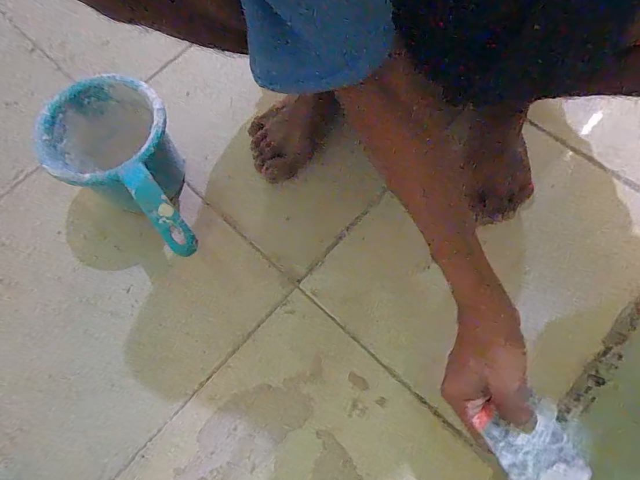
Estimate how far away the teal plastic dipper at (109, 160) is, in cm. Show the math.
Edge pixels: (34, 136), (196, 238)
Physical size ≈ 23.3 cm
Size in the image = √((196 − 34)² + (238 − 136)²) = 191 px
Focal length ≈ 390 px
Distance from the camera = focal length × physical size ÷ size in the image = 390 × 23.3 ÷ 191 = 47.6 cm
